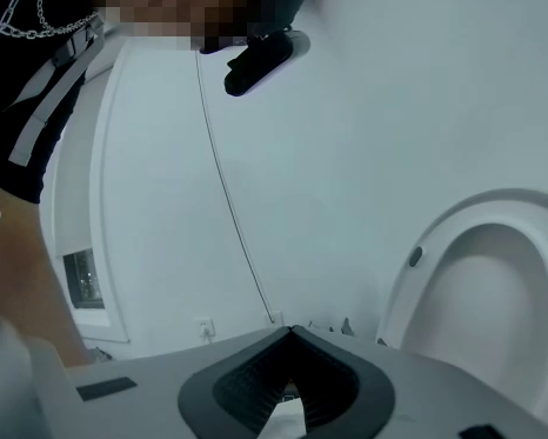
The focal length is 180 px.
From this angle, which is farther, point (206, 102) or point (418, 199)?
point (206, 102)

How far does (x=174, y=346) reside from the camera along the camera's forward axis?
0.735 metres

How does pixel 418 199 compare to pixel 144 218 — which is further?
pixel 144 218

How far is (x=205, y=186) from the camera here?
79.3 centimetres

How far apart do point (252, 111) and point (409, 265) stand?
0.902 meters

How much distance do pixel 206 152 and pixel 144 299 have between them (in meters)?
0.776

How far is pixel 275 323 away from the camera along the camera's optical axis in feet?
2.400

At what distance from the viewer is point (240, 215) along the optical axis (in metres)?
0.780

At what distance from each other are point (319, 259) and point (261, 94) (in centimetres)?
85.7

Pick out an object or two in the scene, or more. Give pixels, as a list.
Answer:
- raised seat [510,312]

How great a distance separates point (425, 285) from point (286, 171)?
69.6 cm

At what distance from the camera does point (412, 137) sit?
592 millimetres

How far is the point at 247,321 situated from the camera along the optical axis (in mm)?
738

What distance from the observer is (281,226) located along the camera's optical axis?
0.773 meters

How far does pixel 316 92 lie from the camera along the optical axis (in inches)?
32.41

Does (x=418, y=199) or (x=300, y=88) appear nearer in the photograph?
(x=418, y=199)

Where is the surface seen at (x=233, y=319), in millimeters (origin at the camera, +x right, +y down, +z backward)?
(-195, 450, -741)

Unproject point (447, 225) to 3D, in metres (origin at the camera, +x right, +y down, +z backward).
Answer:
(0.229, 0.002, -0.173)
